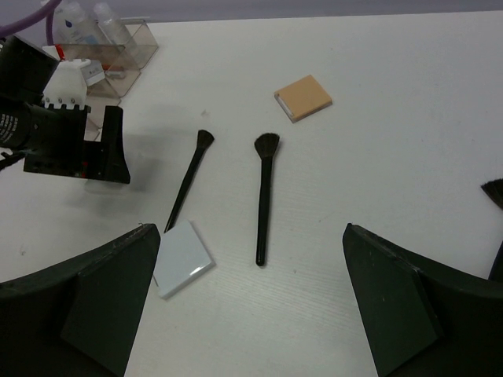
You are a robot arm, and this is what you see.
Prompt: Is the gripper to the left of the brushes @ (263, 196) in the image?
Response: Yes.

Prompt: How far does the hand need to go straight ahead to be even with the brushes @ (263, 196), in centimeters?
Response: 17.0

